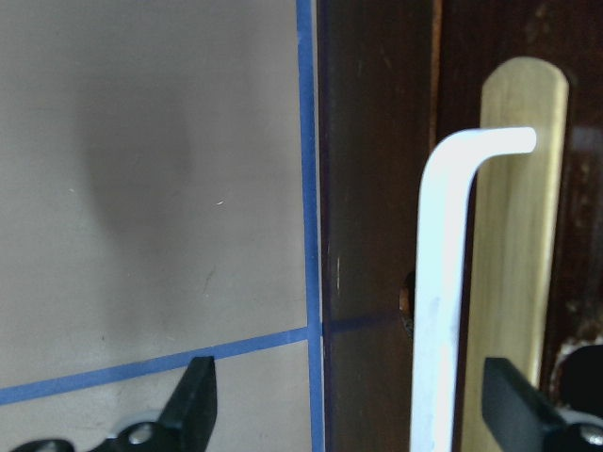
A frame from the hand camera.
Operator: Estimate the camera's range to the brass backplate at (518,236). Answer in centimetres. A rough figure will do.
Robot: 13 cm.
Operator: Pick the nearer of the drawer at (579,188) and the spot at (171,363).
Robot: The drawer at (579,188).
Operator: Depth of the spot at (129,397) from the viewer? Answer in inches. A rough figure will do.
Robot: 11 in.
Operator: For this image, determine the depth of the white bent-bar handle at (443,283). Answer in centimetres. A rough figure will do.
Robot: 13 cm.
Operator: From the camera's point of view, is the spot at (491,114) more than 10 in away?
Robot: No.
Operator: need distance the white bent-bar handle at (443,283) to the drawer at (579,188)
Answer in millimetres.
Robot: 45 mm.
